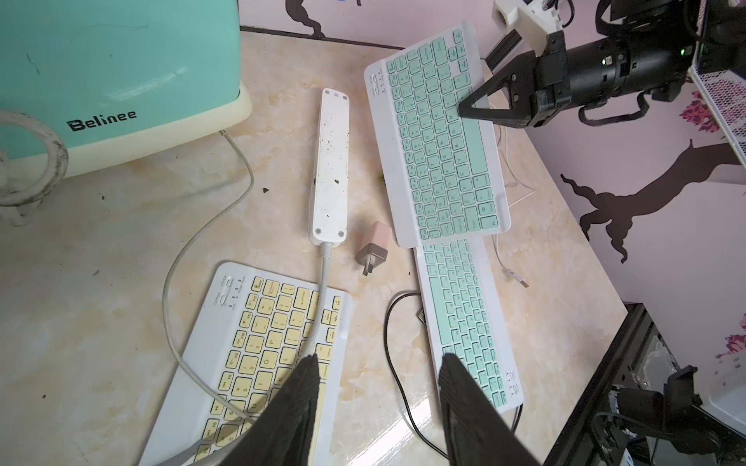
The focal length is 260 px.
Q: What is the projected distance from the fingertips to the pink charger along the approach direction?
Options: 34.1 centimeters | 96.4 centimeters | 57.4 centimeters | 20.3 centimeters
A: 20.3 centimeters
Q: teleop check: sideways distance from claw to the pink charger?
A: 0.3 centimeters to the left
